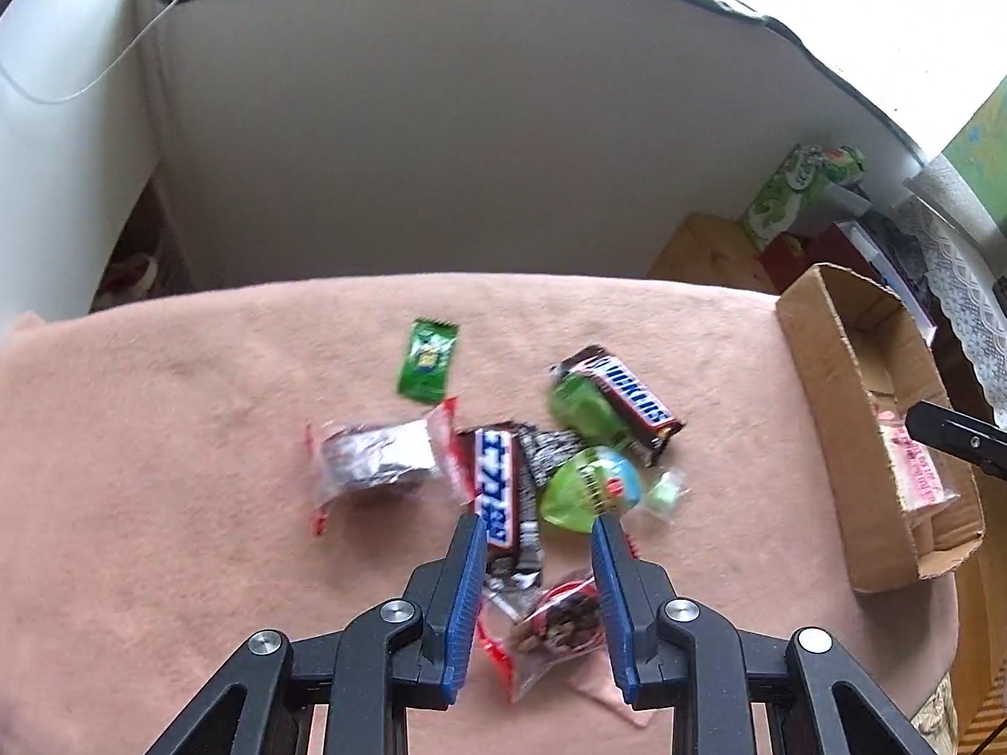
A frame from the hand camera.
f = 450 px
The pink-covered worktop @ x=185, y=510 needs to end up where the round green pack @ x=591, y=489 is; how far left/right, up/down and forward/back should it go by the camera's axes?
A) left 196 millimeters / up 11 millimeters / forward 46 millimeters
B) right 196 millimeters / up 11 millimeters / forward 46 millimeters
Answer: B) right 196 millimeters / up 11 millimeters / forward 46 millimeters
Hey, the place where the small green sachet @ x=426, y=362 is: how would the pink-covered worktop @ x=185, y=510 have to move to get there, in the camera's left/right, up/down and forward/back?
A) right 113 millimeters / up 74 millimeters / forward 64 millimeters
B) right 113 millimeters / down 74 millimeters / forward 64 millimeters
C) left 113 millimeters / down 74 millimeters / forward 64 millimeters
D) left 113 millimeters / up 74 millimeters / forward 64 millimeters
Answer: A) right 113 millimeters / up 74 millimeters / forward 64 millimeters
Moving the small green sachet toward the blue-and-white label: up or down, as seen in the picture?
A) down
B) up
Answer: A) down
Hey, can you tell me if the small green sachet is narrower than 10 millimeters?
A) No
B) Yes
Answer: A) No
